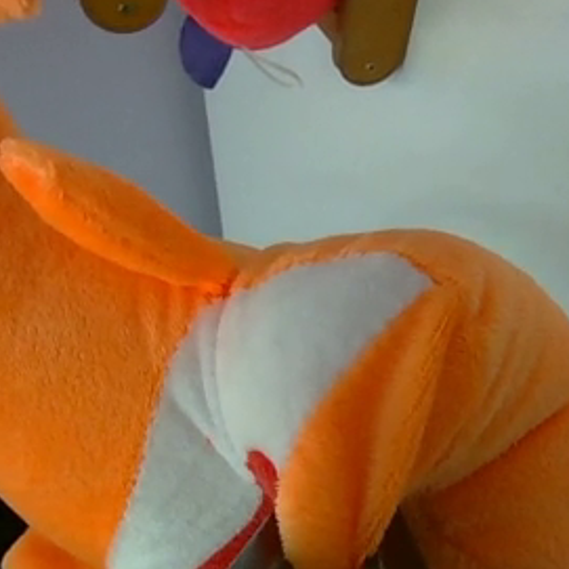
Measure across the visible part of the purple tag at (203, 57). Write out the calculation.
Actual size ≈ 2.6 cm
Endpoints: (181, 40), (223, 72)
Size in the image = √((223 - 181)² + (72 - 40)²) = 53 px
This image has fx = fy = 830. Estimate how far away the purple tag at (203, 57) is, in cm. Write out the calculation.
Distance = focal length · actual size / size in the image = 830 · 2.6 / 53 = 40.7 cm
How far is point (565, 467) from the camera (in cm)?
14.4
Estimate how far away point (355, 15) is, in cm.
42.4
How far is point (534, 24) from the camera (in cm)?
35.9
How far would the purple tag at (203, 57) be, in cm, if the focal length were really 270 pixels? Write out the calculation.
Distance = focal length · actual size / size in the image = 270 · 2.6 / 53 = 13.2 cm
